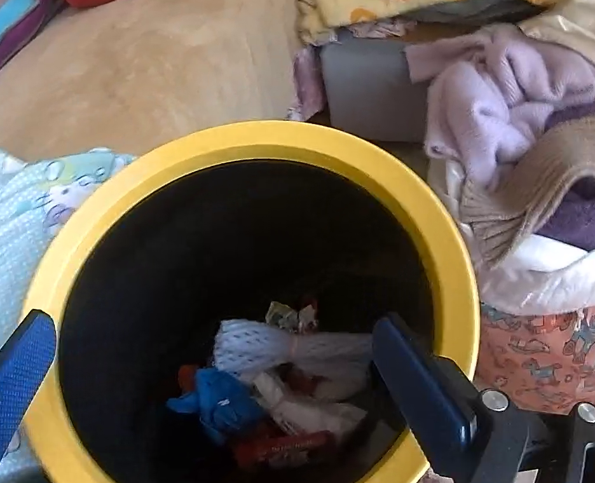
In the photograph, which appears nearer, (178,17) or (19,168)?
(19,168)

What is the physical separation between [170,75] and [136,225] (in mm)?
233

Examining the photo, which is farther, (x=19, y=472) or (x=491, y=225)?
(x=491, y=225)

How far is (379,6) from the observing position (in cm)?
58.8

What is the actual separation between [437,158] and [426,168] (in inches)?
13.16

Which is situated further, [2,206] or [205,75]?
[205,75]

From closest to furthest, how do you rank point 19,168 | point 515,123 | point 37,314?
point 37,314
point 19,168
point 515,123

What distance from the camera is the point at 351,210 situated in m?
0.263

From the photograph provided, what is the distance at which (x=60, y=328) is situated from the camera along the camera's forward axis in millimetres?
221

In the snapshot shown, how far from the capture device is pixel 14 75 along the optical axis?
53.5 centimetres

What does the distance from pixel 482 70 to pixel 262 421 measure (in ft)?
1.537

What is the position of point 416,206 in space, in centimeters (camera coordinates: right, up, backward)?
(6.8, 1.8, -21.4)

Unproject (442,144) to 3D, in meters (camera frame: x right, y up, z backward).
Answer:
(0.167, 0.103, -0.410)

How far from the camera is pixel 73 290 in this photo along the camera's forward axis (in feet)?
0.779

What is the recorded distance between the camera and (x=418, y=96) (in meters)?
0.670

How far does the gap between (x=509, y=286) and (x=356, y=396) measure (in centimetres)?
19.0

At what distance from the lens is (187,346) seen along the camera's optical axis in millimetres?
375

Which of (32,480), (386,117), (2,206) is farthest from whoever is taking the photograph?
(386,117)

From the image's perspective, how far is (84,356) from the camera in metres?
0.236

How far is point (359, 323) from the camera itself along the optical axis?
0.358 meters

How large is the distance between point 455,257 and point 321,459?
22.2 cm

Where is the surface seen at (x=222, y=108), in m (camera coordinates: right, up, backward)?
(-0.091, 0.168, -0.467)

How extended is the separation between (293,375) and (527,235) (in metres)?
0.270
